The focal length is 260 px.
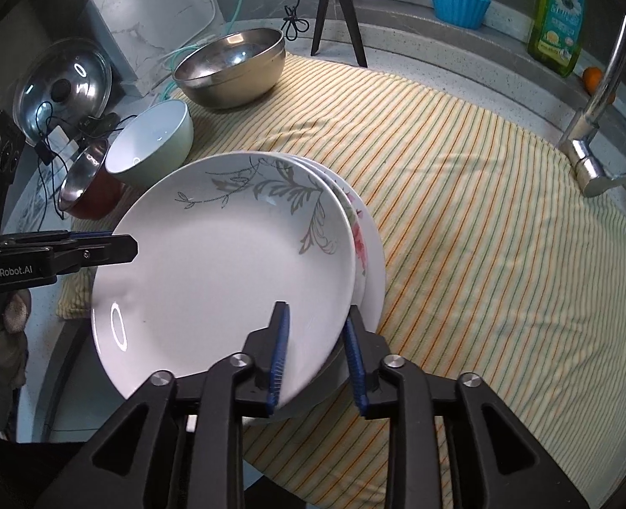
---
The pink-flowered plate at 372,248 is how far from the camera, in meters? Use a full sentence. In camera coordinates, the pink-flowered plate at 372,248 has a depth of 0.154 meters.
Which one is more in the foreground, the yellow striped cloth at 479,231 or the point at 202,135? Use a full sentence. Between the yellow striped cloth at 479,231 and the point at 202,135, the one that comes first in depth is the yellow striped cloth at 479,231.
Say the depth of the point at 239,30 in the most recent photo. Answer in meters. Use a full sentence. Relative to the camera, the point at 239,30 in the most recent photo sits at a depth of 0.468 meters.
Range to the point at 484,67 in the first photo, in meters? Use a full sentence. From where the picture was taken, the point at 484,67 in the first photo is about 0.274 meters away.
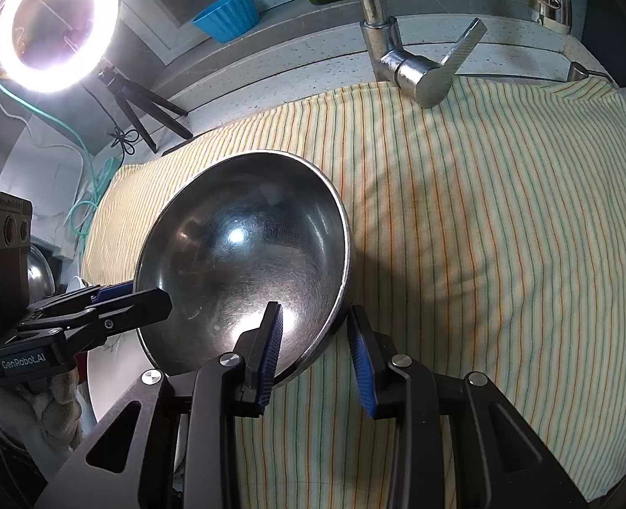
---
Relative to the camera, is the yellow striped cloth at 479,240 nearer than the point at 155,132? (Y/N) Y
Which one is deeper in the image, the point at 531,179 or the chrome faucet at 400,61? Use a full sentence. Of the chrome faucet at 400,61 and the point at 531,179, the more remote from the camera is the chrome faucet at 400,61.
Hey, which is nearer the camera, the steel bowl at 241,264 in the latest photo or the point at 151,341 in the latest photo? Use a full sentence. Of the steel bowl at 241,264 in the latest photo and the point at 151,341 in the latest photo, the camera is closer to the point at 151,341 in the latest photo.
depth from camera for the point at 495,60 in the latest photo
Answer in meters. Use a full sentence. The depth of the point at 495,60 in the latest photo is 0.217 meters.
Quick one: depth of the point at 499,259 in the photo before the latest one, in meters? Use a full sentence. The scene depth at the point at 499,259 in the photo before the latest one is 0.168 meters.
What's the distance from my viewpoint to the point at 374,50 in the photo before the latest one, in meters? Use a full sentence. The distance from the camera to the point at 374,50 in the photo before the latest one comes out to 0.369 meters.
